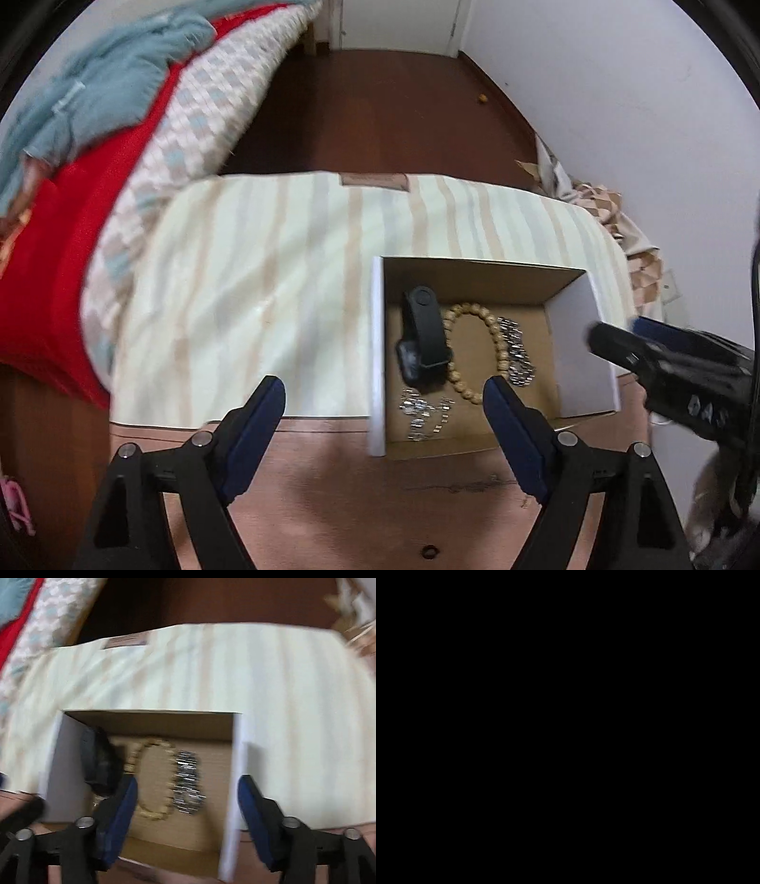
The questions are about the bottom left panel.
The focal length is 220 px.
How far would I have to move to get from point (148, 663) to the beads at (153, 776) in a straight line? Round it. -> 0.14 m
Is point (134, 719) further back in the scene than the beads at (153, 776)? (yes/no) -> No
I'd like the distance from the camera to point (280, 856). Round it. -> 0.06 m
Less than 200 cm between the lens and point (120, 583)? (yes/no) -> Yes
